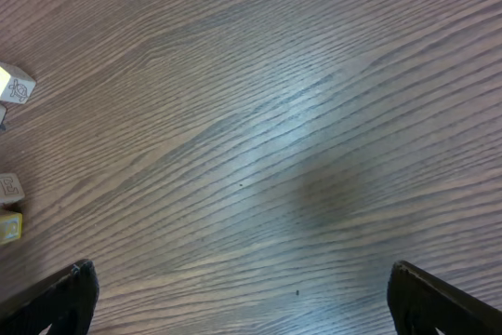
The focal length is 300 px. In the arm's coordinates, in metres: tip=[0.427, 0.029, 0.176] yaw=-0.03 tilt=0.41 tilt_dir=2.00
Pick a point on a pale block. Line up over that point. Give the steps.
Pale block: pixel (6, 83)
Where the gripper would land: (280, 193)
Gap right in the image ≈ -0.270 m
Gap up in the image ≈ 0.104 m
Image right, in the arm's axes = (cos(yaw), sin(yaw)) = (cos(-0.03), sin(-0.03)) = (1.000, -0.030)
Image up, in the arm's axes = (-sin(yaw), cos(yaw)) = (0.030, 1.000)
Move = gap right * image right + gap up * image up = -0.270 * (1.000, -0.030) + 0.104 * (0.030, 1.000) = (-0.267, 0.112) m
New position = tip + move = (0.427, 0.029) + (-0.267, 0.112) = (0.160, 0.141) m
Distance to move = sqrt((-0.267)^2 + 0.112^2) = 0.290 m
Lined up before the move (within 0.02 m)? 0.290 >= 0.02, so no
